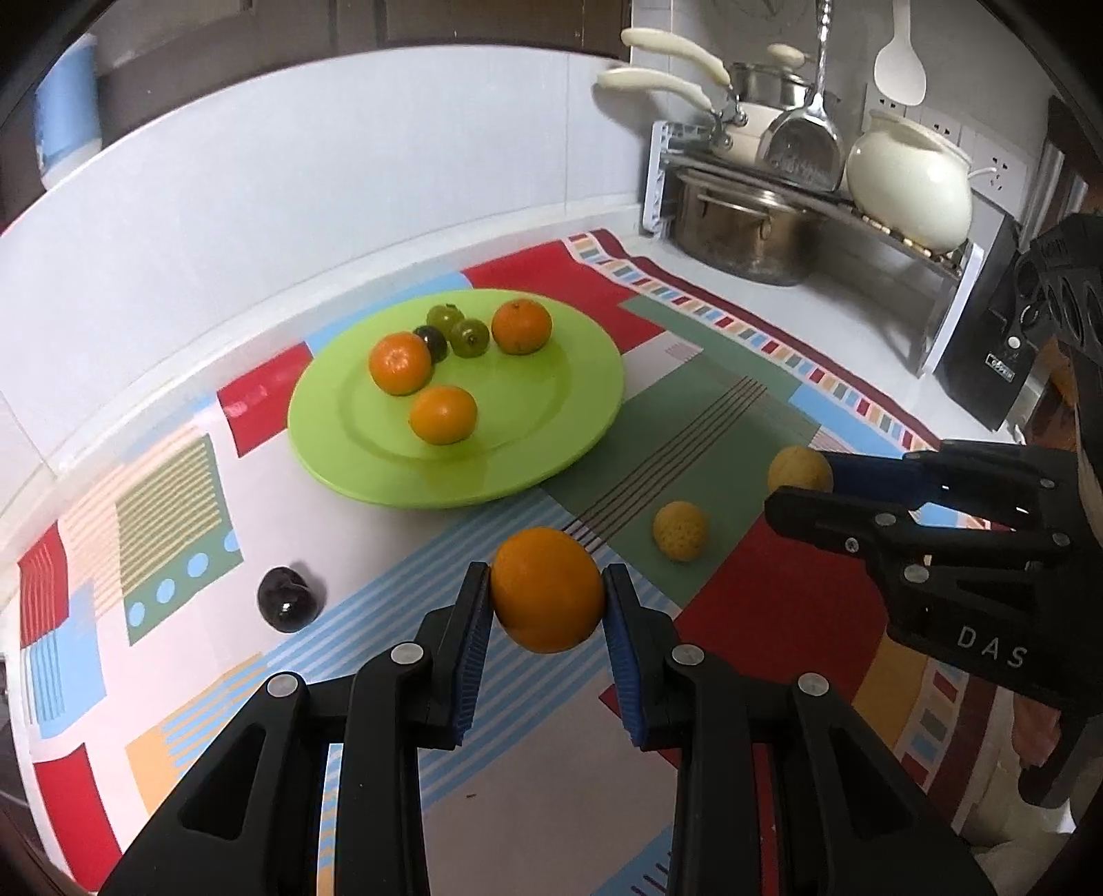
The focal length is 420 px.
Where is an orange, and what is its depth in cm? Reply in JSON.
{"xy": [545, 583], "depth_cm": 10.0}
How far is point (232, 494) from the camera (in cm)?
21.4
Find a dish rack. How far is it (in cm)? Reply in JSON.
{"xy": [680, 144], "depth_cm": 39.6}
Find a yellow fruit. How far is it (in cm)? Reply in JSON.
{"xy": [680, 527], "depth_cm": 18.1}
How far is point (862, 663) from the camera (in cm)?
14.8
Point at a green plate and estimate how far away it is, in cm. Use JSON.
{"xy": [545, 406], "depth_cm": 25.5}
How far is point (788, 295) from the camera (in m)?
0.407
